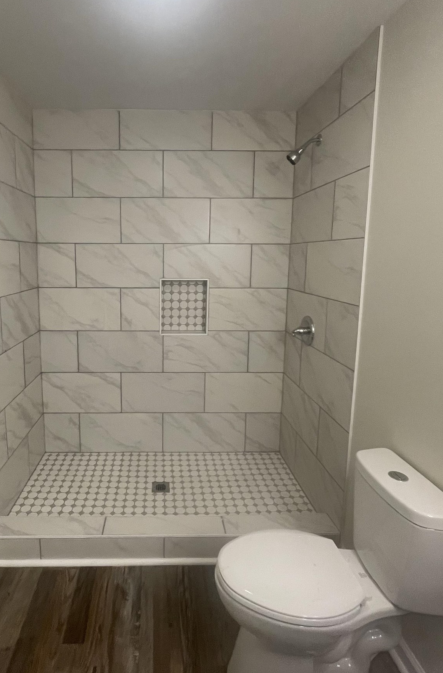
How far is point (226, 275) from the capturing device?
2450mm

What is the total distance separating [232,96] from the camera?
80.4 inches

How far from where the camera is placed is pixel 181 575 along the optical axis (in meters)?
1.84

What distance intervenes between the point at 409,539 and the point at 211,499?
1220 mm

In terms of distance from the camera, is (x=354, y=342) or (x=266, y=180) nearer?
(x=354, y=342)

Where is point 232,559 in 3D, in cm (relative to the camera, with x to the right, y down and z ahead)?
(3, 68, 131)

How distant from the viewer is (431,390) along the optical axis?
123cm

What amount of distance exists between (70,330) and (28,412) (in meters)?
0.52

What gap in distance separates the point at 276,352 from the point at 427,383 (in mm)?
1364

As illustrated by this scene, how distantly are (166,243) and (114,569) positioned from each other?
1.67 m

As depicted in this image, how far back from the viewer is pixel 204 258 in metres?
2.42

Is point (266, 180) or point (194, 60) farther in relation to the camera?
point (266, 180)

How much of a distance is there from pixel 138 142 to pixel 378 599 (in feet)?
7.63

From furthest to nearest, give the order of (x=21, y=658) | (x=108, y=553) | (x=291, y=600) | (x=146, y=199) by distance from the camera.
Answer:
(x=146, y=199) → (x=108, y=553) → (x=21, y=658) → (x=291, y=600)

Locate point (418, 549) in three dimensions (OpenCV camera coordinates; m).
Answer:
(0.52, 0.56, 1.14)

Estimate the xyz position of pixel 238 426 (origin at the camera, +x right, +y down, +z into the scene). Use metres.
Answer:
(0.11, 0.57, 2.68)

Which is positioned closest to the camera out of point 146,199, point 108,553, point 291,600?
point 291,600

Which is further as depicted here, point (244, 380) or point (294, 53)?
point (244, 380)

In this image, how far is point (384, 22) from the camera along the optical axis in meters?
1.39

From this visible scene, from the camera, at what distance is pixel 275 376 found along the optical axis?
2.62m

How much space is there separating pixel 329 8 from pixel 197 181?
45.3 inches

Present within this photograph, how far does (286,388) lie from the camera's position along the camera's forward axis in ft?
8.40

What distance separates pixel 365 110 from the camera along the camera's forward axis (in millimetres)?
1545
